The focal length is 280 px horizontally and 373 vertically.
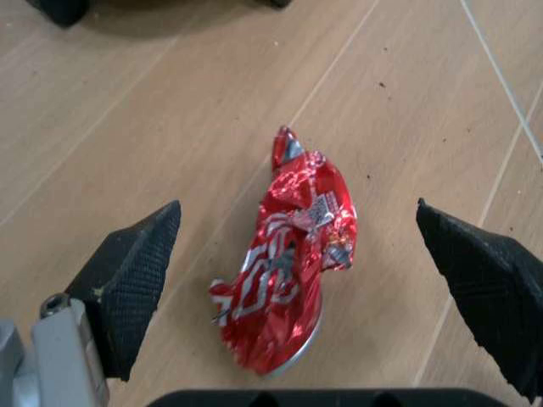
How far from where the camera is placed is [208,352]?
16.2cm

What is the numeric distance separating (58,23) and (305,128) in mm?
269

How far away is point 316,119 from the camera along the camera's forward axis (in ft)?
0.694

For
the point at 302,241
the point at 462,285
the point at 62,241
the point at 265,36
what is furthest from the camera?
the point at 265,36

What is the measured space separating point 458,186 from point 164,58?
0.819ft

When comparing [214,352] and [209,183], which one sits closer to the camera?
[214,352]

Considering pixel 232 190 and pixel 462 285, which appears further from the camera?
pixel 232 190

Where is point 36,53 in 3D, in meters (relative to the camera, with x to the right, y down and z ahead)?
(-0.227, -0.111, 0.265)

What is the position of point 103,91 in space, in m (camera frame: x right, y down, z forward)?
(-0.146, -0.075, 0.241)

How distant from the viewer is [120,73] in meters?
0.247

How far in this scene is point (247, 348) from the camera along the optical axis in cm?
14.2

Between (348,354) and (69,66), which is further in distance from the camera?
(69,66)

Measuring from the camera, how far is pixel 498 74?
21.2cm

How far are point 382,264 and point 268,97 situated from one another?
12.8cm

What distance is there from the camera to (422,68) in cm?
22.0

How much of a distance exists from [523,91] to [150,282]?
27.3 centimetres

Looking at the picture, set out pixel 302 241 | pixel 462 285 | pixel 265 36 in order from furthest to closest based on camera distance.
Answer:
pixel 265 36 → pixel 302 241 → pixel 462 285

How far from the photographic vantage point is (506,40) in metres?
0.223

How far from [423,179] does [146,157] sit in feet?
0.670

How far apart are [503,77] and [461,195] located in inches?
3.66

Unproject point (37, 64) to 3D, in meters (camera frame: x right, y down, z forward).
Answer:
(-0.221, -0.101, 0.260)

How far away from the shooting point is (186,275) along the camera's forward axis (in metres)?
0.179

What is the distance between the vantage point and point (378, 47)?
23.1cm
